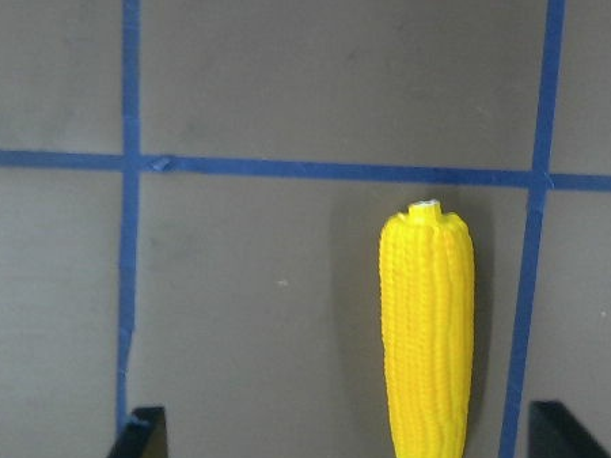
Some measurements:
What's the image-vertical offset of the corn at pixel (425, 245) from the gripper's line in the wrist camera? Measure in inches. Up by 0.6 inches
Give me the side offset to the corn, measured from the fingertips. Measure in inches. Right by 2.1 inches
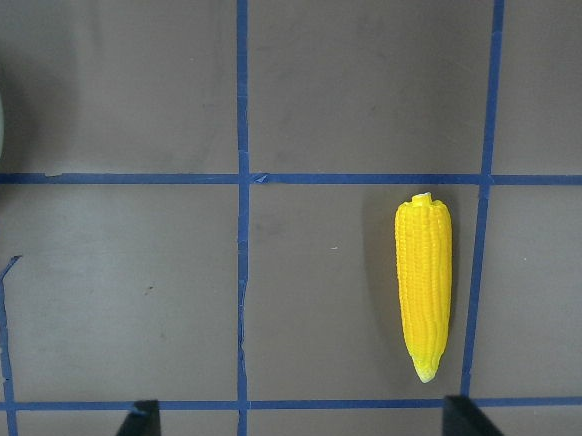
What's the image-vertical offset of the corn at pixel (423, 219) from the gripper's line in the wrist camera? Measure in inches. Up by 2.0 inches
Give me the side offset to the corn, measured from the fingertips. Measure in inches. Right by 5.0 inches
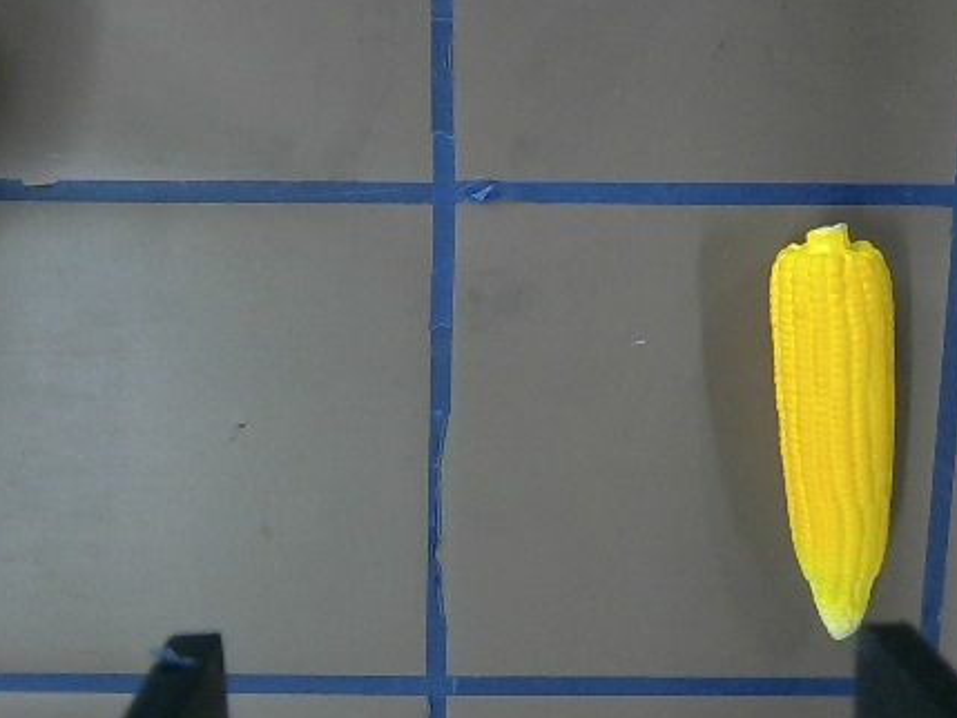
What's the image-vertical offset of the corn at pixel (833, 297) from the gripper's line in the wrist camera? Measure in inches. Up by 0.9 inches
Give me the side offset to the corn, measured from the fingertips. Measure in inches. Right by 5.5 inches
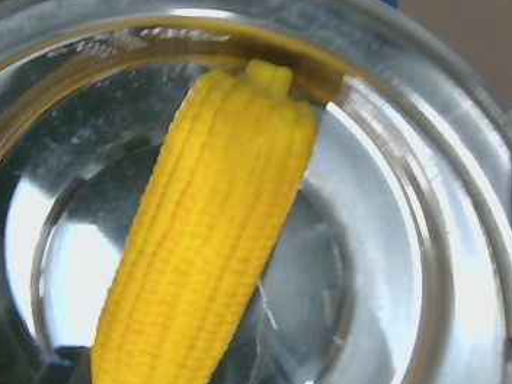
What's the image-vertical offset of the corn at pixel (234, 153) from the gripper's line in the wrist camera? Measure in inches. Up by 1.5 inches
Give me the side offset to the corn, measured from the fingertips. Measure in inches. Left by 0.6 inches
